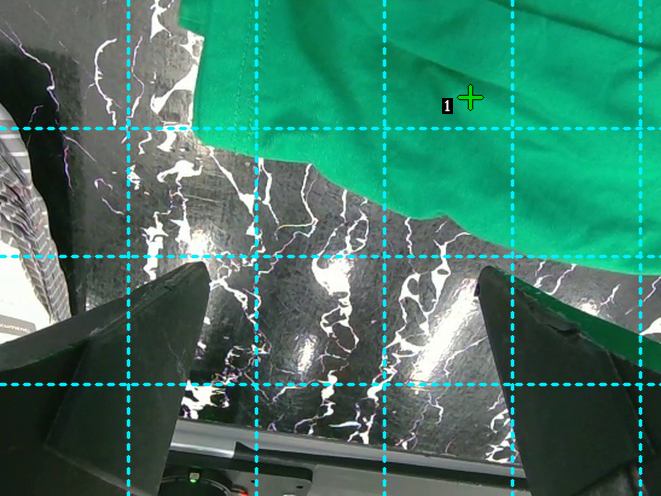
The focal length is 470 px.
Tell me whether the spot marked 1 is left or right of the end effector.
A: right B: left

A

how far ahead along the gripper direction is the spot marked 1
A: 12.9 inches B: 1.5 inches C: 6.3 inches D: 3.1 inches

D

